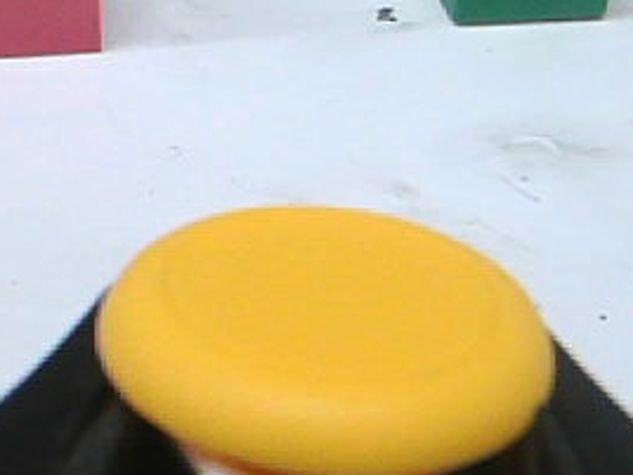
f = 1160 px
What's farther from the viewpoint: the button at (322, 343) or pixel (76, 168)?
pixel (76, 168)
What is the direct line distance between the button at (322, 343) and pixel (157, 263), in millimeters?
~20 millimeters
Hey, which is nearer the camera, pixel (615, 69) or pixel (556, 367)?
pixel (556, 367)
